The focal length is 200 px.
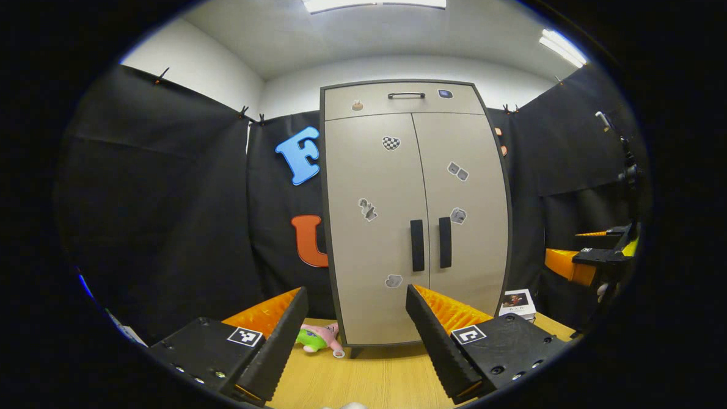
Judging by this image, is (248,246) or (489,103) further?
(489,103)

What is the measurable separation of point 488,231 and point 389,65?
162.8cm

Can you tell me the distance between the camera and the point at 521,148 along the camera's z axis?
0.78 meters

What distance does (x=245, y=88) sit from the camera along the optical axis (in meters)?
1.11

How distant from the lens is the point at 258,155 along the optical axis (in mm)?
970

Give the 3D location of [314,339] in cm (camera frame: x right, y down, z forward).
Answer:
(-19.0, 61.5, 58.7)

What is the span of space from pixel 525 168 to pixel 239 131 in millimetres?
1597

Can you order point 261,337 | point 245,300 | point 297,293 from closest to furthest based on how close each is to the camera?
point 261,337
point 297,293
point 245,300

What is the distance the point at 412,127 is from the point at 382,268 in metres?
0.43

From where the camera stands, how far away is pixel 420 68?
4.044 feet

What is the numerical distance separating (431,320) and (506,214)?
0.51 meters

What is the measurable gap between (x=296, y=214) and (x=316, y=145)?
16.65 inches

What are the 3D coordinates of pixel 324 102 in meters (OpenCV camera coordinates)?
(-0.112, -0.340, 0.495)

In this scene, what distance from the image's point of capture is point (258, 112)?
1.25m

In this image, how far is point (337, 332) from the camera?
675 millimetres

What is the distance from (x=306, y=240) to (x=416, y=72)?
1642 mm

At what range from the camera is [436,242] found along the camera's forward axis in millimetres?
469

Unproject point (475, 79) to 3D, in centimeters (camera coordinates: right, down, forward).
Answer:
(100.6, -125.9, 117.7)

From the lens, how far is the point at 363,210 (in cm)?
47.9

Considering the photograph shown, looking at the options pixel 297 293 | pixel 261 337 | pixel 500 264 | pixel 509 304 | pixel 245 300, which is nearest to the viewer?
pixel 261 337

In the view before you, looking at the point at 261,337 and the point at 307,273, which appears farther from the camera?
the point at 307,273

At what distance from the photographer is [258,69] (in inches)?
46.59

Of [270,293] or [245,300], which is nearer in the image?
[245,300]
